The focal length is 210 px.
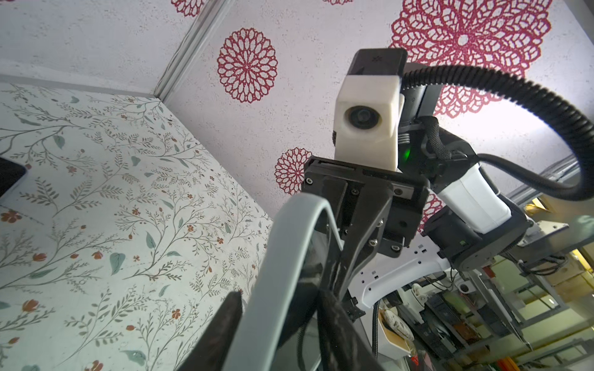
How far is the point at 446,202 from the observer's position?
0.298 meters

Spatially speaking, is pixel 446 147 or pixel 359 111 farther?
pixel 446 147

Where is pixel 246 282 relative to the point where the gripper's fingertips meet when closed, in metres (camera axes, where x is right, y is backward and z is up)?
(-0.074, -0.374, -0.156)

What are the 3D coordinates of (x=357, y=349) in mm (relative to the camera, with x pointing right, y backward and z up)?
(24, -63, -47)

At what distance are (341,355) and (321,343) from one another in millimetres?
17

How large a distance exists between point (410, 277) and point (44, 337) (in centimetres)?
53.5

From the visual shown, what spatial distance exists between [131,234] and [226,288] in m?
0.197

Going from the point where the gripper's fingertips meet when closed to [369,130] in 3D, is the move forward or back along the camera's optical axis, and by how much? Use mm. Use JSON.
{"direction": "forward", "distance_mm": 40}

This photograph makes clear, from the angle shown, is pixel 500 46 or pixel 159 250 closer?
pixel 159 250

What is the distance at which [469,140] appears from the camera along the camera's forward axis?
0.630m

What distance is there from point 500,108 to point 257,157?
29.37 inches

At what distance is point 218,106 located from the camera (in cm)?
74.6

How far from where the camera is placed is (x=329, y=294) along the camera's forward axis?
8.8 cm

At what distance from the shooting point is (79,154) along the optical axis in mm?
375

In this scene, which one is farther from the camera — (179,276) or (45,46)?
(45,46)

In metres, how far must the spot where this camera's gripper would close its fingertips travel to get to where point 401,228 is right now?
0.135

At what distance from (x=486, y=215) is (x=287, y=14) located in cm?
67.8

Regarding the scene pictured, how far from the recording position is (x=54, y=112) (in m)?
0.391

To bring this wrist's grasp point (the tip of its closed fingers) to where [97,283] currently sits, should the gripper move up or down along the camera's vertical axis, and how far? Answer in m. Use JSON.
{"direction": "down", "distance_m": 0.074}

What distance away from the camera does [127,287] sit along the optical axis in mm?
299

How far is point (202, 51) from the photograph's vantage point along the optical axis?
0.703 meters

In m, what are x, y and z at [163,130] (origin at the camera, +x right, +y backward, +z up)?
(-0.338, -0.611, 0.147)

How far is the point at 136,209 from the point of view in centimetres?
38.8

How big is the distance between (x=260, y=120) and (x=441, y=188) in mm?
590

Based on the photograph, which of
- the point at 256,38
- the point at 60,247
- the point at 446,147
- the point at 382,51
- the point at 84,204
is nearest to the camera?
the point at 382,51

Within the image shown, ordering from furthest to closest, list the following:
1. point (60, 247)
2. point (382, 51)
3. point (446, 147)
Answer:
1. point (60, 247)
2. point (446, 147)
3. point (382, 51)

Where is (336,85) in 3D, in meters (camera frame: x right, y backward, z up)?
(0.180, -0.657, 0.292)
